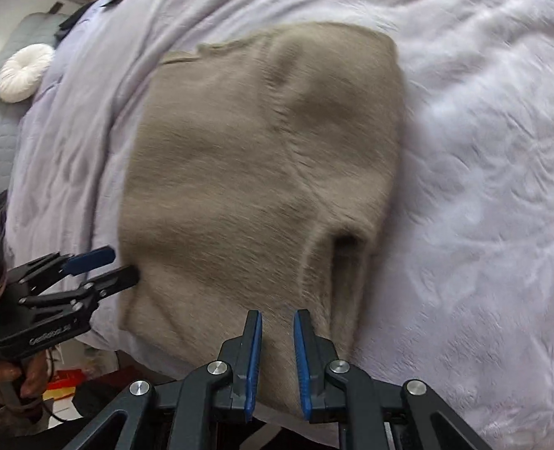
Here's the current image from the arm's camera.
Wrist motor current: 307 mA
Query: depth of point (x=431, y=219)
In cm, please. Just the number.
Result: 12.9
Query: Now determine: point (x=335, y=211) or point (x=225, y=220), which is farther from the camera?
Result: point (x=225, y=220)
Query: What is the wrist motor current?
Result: 307 mA
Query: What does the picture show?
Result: A brown fuzzy garment lies folded on a pale quilted cover, with black gripper fingers at the bottom and another black gripper at the left.
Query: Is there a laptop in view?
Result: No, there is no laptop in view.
